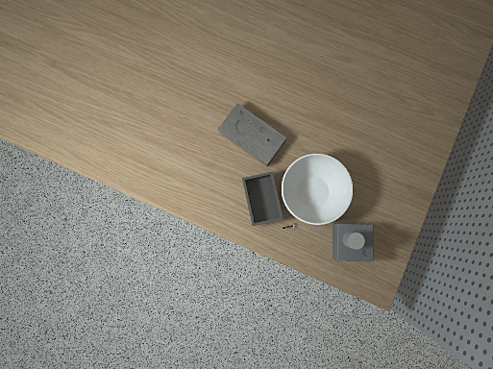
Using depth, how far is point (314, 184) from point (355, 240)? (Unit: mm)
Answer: 165
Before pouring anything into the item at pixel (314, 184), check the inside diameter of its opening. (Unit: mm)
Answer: 143
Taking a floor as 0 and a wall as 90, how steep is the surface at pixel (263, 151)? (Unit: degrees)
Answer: 0
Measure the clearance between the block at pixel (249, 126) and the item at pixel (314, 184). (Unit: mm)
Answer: 47
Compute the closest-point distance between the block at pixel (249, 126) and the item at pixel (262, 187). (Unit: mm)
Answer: 18
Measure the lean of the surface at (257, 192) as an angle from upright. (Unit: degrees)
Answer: 90
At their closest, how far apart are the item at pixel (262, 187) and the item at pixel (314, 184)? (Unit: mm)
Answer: 10
